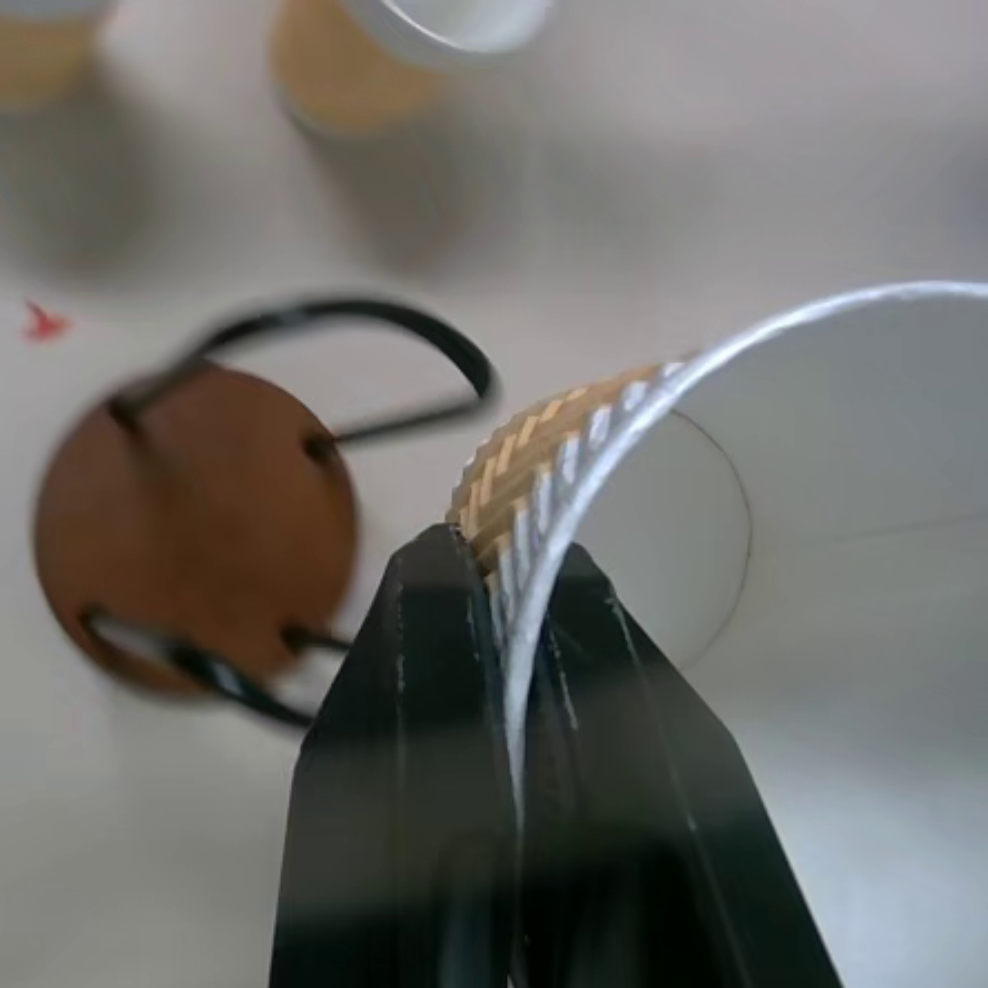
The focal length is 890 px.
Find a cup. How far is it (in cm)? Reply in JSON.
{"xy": [386, 14], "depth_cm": 24.3}
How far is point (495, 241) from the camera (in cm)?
35.9
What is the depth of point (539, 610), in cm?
6.9
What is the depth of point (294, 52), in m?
0.279
